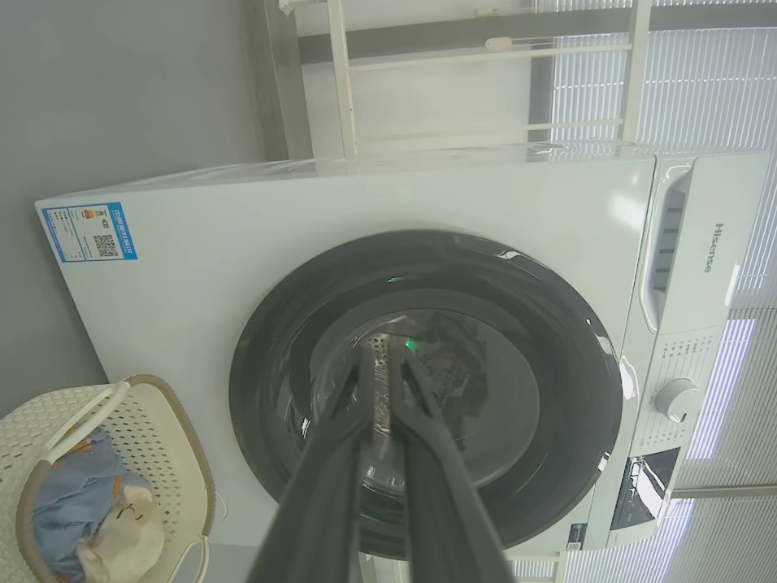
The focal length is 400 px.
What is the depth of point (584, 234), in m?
0.408
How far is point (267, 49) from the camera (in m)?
0.837
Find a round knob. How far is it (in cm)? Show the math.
Position in the image: (678, 401)
Endpoints: (665, 415), (692, 384)
Apparent size = √((692 − 665)² + (415 − 384)²) = 41 px
True size ≈ 5.0 cm
Depth = focal length × true size ÷ apparent size = 400 × 5.0 ÷ 41 = 48.8 cm
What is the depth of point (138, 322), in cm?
48.8
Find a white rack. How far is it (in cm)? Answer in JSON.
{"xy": [635, 76], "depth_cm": 93.1}
